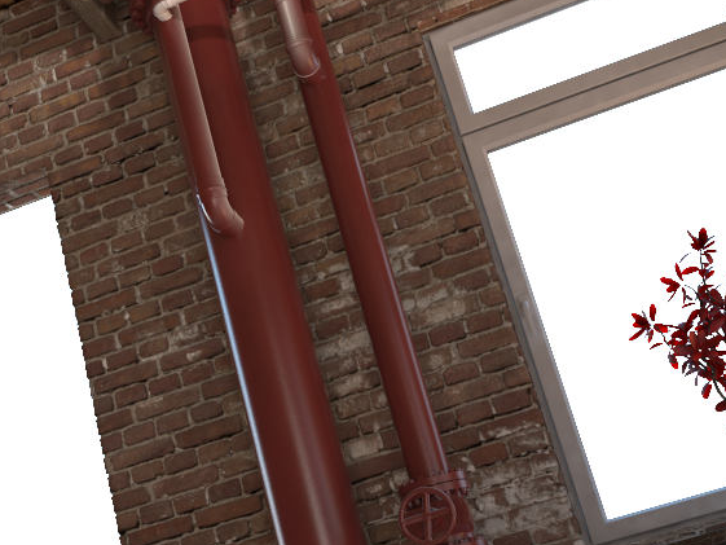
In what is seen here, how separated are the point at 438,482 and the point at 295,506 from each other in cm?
41

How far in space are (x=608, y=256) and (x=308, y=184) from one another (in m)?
1.00

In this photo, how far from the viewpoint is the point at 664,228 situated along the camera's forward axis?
141 inches

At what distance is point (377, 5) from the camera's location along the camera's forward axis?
3.92 m

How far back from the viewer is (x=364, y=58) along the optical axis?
3883mm

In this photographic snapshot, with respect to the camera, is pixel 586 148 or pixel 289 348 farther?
pixel 586 148

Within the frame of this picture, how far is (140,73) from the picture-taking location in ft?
13.4

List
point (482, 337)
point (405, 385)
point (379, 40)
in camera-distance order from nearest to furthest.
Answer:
point (405, 385) → point (482, 337) → point (379, 40)

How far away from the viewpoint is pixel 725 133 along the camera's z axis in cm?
361

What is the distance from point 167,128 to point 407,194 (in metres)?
0.91

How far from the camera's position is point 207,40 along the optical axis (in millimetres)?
3707

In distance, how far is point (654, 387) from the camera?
3470 mm

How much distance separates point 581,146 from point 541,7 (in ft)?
1.67

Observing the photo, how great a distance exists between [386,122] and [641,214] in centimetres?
87

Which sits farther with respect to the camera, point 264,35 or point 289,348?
point 264,35

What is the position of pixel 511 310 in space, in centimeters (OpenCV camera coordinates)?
(47, 12, 364)

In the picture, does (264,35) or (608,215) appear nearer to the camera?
(608,215)

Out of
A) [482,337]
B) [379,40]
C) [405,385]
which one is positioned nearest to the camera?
[405,385]

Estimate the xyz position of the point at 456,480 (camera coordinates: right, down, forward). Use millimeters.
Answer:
(263, 583, 3190)

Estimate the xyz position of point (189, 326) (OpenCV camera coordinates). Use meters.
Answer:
(-0.58, 0.18, 3.79)

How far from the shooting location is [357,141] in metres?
3.81

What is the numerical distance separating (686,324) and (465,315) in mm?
703

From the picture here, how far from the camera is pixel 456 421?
11.5 ft
